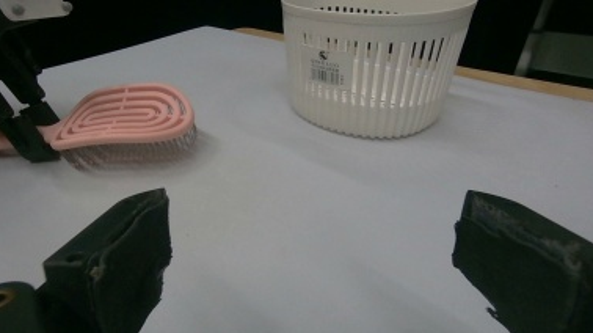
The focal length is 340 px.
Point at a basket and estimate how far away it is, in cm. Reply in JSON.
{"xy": [374, 49], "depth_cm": 24.6}
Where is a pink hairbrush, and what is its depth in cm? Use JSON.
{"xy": [129, 126], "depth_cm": 27.2}
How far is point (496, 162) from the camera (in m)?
0.262
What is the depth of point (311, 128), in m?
0.321
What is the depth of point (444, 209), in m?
0.223
